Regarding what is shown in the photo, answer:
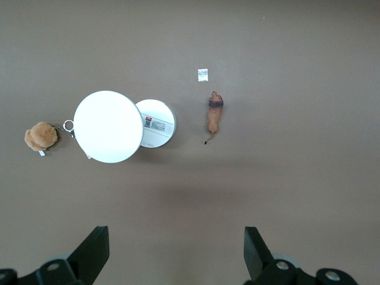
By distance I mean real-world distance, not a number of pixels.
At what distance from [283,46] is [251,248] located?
54.0cm

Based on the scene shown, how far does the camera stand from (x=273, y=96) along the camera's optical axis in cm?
56.4

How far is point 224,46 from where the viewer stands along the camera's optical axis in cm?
55.1

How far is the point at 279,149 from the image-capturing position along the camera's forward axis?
58.2 centimetres

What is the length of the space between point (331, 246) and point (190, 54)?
624 mm

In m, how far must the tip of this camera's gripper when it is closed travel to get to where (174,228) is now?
0.496

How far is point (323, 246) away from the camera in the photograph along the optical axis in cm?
61.4

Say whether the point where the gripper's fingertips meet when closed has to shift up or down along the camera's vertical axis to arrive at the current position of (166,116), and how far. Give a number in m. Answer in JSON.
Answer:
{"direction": "up", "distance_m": 0.130}

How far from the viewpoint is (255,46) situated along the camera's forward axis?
1.796 feet

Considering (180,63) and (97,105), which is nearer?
(97,105)

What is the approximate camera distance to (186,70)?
565 millimetres

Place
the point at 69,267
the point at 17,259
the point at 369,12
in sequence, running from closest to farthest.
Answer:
the point at 69,267
the point at 369,12
the point at 17,259

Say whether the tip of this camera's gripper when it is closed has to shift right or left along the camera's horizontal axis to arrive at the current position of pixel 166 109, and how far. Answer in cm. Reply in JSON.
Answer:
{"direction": "left", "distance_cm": 5.0}

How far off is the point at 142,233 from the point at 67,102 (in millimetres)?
405

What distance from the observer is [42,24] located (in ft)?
1.854

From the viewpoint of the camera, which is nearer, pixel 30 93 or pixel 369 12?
pixel 369 12

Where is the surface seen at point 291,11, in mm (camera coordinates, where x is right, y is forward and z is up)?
(232, 531, 311)

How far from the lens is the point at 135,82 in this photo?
575 millimetres

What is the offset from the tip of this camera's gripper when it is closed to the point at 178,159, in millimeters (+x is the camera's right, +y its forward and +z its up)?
(-25, 436, 23)

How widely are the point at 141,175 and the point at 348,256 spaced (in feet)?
1.960

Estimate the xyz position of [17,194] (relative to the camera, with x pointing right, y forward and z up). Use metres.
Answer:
(-0.489, 0.640, -0.139)

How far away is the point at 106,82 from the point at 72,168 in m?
0.251

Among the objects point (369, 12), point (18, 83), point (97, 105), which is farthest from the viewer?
point (18, 83)

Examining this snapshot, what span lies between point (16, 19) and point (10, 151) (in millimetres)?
339

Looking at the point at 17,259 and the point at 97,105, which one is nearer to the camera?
the point at 97,105

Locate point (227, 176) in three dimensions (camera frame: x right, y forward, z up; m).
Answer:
(0.092, 0.600, -0.082)

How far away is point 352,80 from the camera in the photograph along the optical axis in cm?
54.8
